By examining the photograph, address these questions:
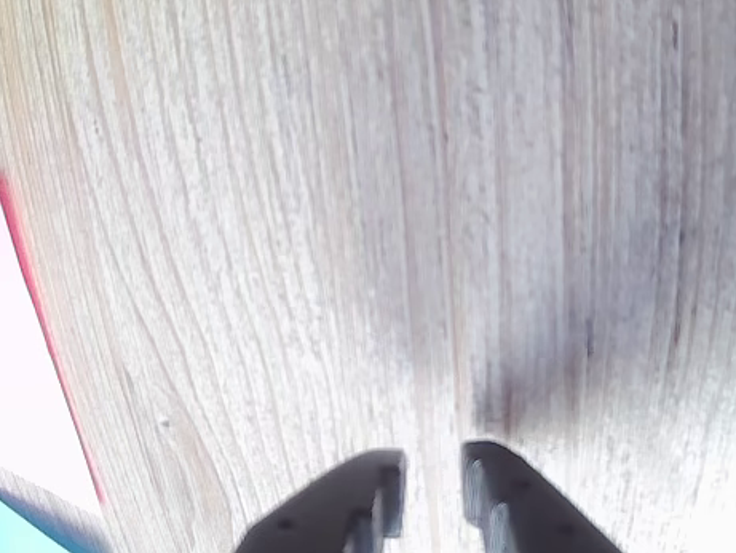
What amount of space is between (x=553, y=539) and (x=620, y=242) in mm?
69

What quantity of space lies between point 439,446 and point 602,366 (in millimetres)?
57

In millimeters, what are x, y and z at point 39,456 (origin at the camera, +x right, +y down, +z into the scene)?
(-161, 88, 196)

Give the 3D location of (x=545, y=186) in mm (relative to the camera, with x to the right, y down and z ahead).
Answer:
(45, -23, 99)

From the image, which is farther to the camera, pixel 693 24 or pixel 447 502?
pixel 447 502

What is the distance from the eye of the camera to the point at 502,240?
0.105 metres

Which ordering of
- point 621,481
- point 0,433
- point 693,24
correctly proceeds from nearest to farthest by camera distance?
point 693,24 → point 621,481 → point 0,433

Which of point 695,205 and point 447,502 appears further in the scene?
point 447,502

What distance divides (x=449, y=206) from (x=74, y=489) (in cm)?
22.5

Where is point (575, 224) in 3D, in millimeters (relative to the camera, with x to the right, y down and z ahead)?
(53, -13, 99)

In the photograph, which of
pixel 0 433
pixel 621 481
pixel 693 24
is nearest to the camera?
pixel 693 24

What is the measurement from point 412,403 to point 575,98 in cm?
9.7

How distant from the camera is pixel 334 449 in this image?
141mm

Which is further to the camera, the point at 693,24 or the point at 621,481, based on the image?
the point at 621,481

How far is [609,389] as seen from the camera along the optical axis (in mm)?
108

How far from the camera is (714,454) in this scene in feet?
0.343

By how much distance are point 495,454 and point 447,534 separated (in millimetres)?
64

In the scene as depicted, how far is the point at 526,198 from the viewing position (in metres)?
0.101

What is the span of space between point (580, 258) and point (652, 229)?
17mm

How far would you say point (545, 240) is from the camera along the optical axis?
0.335 feet

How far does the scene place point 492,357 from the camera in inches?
4.53

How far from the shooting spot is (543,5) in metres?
0.088

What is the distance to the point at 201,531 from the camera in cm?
17.6
